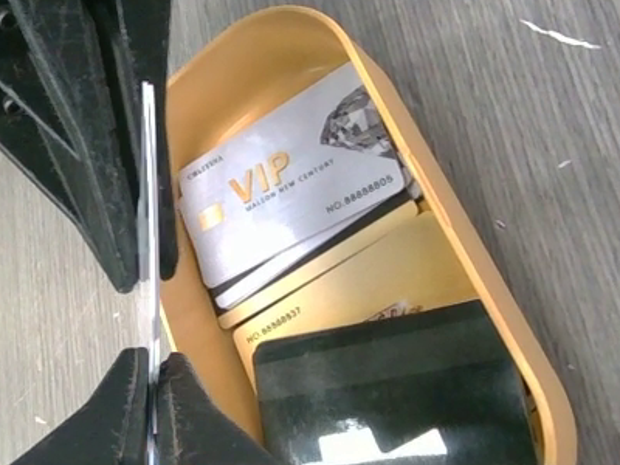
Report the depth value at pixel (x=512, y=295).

21.3 cm

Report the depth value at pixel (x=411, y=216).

23.1 cm

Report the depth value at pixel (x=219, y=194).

26.8 cm

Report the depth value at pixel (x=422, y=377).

21.3 cm

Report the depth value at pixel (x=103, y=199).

16.8 cm

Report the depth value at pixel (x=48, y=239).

33.7 cm

